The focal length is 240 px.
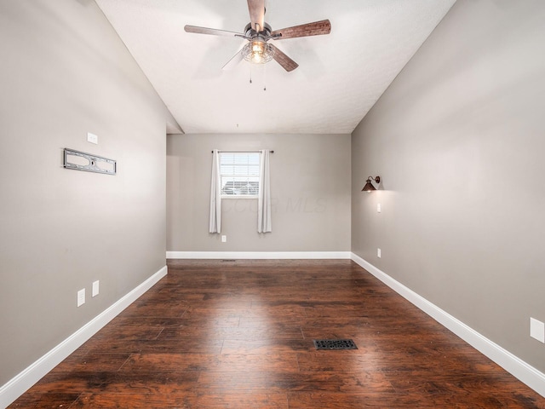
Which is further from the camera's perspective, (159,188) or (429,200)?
(159,188)

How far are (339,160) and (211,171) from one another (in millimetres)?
2524

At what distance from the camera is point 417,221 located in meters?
2.60

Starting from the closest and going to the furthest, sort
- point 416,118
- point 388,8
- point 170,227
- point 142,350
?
point 142,350 < point 388,8 < point 416,118 < point 170,227

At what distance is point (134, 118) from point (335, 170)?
11.5 ft

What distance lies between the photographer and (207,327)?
2141 mm

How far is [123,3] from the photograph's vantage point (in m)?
2.16

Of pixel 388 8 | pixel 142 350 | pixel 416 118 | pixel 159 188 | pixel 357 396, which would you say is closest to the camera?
pixel 357 396

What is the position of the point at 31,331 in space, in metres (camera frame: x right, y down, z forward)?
(-1.49, 0.79, 1.51)

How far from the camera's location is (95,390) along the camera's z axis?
142cm

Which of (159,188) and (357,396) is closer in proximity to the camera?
(357,396)

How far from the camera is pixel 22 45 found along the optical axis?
57.9 inches

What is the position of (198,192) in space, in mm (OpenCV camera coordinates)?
(-1440, -225, 4750)

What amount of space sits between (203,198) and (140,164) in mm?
1909

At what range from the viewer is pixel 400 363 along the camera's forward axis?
1.66 metres

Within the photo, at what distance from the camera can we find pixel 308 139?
482cm

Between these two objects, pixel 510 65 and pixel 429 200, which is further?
pixel 429 200

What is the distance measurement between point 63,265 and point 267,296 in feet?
6.36

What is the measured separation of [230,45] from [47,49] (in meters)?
1.58

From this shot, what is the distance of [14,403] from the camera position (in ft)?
4.37

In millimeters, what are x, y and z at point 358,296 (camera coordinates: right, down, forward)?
(1019, 1089, 2863)

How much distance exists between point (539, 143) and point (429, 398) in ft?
5.25

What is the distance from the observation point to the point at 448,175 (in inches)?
84.7
